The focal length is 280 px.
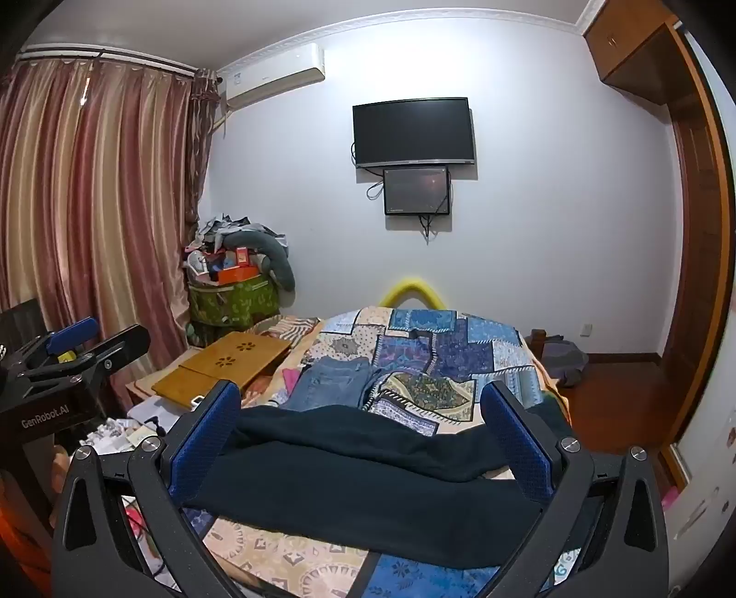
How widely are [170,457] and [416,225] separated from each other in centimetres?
176.8

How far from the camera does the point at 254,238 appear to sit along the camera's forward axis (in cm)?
180.8

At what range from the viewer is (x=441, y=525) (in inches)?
10.29

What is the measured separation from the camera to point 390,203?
1628 millimetres

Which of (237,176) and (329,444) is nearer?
(329,444)

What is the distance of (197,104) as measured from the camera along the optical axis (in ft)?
5.227

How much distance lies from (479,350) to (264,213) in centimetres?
178.3

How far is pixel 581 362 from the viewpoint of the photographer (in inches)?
51.80

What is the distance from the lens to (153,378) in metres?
1.067

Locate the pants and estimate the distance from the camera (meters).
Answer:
(368,479), 0.342 meters

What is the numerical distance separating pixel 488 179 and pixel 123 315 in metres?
2.356

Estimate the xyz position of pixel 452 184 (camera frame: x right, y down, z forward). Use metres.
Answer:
(0.561, -0.736, 1.540)

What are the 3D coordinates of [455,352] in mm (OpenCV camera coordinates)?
(309, 150, 875)

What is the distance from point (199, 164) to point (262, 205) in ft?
2.289

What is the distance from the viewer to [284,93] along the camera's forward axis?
162.9 cm

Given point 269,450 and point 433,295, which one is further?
point 433,295

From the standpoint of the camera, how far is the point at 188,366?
0.912m

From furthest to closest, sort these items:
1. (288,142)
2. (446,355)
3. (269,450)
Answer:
(288,142) > (446,355) > (269,450)
